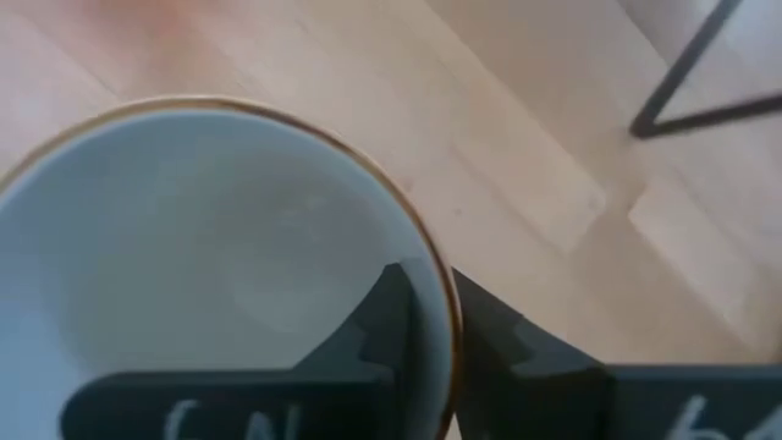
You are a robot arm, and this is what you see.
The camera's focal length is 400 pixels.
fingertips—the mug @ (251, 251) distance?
Distance is 0.055 m.
